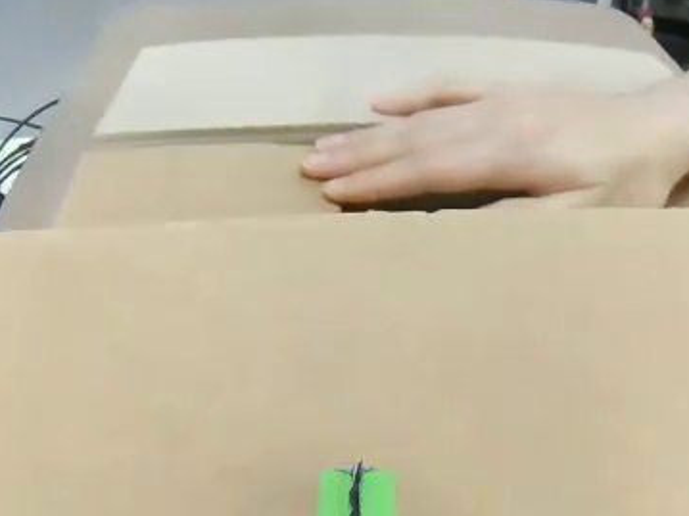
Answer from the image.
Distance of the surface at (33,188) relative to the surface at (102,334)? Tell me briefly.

The surface at (33,188) lies at a distance from the surface at (102,334) of about 33.7 centimetres.

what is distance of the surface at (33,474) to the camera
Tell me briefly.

The surface at (33,474) is at a depth of 15.6 centimetres.

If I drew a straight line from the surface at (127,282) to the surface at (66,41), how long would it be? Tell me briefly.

A string stretched from the surface at (127,282) to the surface at (66,41) would measure 286.0 centimetres.

